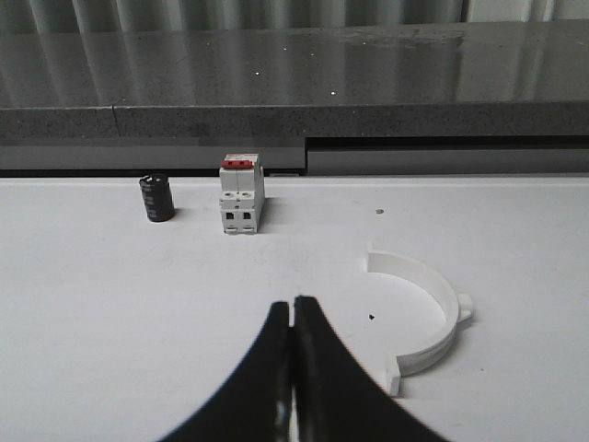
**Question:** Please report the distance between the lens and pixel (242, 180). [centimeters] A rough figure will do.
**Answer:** I'd estimate 46 centimeters.

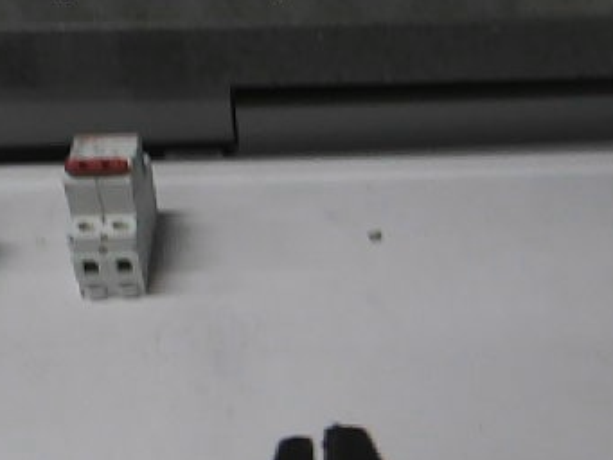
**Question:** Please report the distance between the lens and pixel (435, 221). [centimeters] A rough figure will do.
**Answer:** I'd estimate 53 centimeters.

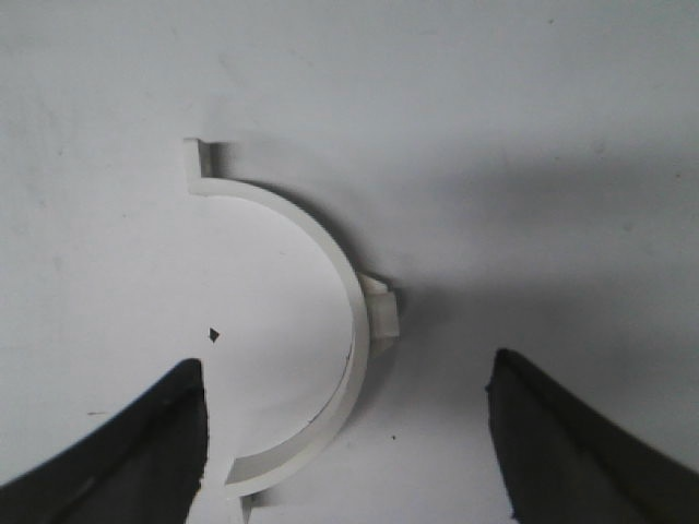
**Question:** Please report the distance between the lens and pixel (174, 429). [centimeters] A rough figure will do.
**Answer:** I'd estimate 9 centimeters.

